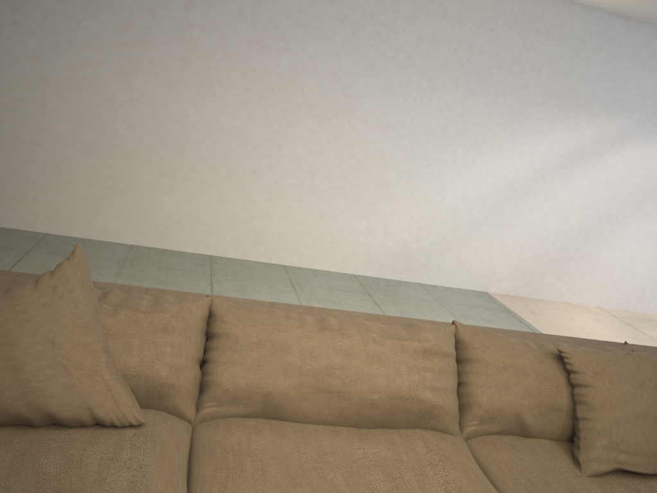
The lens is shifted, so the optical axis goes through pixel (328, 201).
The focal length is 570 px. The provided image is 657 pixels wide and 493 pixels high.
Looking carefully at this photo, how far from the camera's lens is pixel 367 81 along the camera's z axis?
4.38 metres

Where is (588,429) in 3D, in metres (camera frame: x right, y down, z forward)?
(0.77, 0.68, 1.69)

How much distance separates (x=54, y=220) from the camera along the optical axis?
411 cm

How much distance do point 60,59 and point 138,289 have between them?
283cm

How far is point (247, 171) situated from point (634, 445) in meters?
3.21

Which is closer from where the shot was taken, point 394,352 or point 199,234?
point 394,352

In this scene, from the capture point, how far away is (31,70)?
3.88 metres

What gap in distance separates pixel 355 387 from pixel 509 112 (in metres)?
3.62

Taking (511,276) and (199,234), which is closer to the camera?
(199,234)

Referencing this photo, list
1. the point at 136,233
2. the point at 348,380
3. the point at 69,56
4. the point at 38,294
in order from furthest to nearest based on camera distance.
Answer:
the point at 136,233
the point at 69,56
the point at 348,380
the point at 38,294

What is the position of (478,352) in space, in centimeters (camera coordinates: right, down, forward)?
(47, 47, 178)

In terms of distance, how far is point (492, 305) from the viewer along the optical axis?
4.60m

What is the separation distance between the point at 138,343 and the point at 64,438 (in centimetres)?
27

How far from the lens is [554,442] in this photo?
1.77 meters

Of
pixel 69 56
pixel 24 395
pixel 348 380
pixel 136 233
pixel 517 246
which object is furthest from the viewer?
pixel 517 246

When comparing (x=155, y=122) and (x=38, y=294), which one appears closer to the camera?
(x=38, y=294)

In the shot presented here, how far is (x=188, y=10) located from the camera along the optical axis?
158 inches

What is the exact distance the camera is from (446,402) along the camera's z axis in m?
1.68

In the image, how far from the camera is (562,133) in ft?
15.8

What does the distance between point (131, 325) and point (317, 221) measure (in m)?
3.07

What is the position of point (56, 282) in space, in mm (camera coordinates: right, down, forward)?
(-684, 203, 1425)

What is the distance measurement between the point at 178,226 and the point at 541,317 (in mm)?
2940

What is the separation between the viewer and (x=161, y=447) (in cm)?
136
